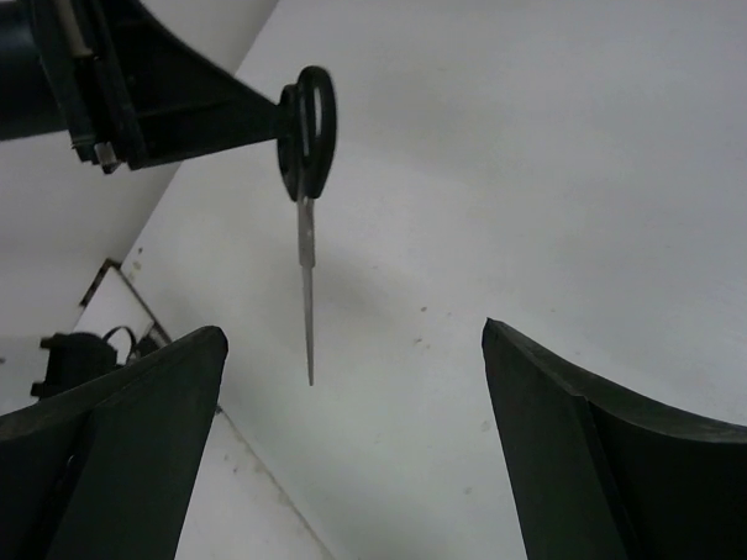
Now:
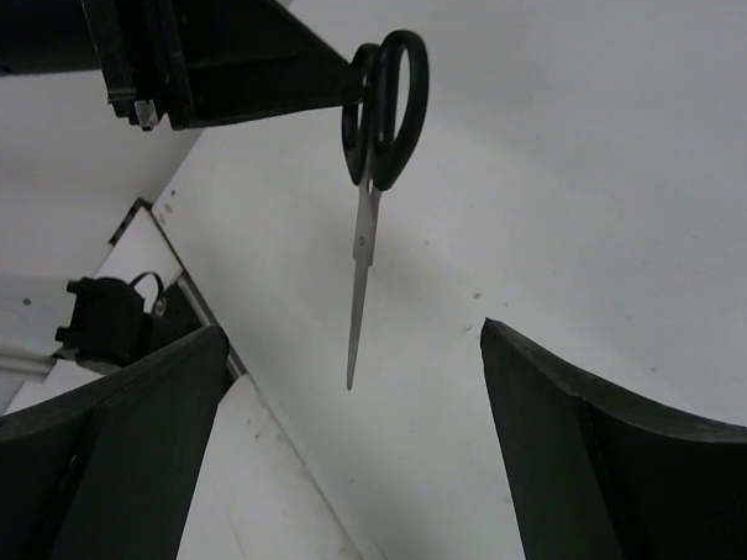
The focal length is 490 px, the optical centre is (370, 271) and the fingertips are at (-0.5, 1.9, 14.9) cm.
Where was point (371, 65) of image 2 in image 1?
[293, 102]
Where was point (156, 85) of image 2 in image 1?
[112, 133]
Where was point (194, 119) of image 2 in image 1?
[147, 158]
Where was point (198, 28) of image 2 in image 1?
[143, 85]
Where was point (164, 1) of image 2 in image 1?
[113, 66]
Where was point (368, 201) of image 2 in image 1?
[305, 213]
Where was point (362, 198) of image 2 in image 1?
[300, 211]
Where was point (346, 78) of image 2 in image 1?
[275, 116]
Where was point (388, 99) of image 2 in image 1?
[308, 124]
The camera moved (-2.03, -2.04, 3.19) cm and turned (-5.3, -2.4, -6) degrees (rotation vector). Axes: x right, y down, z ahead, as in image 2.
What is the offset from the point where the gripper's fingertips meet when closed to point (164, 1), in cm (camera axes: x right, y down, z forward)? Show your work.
Same point in image 1: (113, 66)
Lens distortion: small, but the shift is too small to rely on once the turn is undone
Depth: about 16.5 cm
Right of the camera = (x - centre x) * depth / focal length = (164 - 370) * 16.5 / 490 = -6.9 cm
Down from the camera = (y - centre y) * depth / focal length = (1 - 271) * 16.5 / 490 = -9.1 cm
From the fingertips = (right, down, depth) - fingertips = (-6.9, -9.1, 16.5) - (-0.5, 1.9, 14.9) = (-6.4, -11.0, 1.6) cm
Between the fingers? no
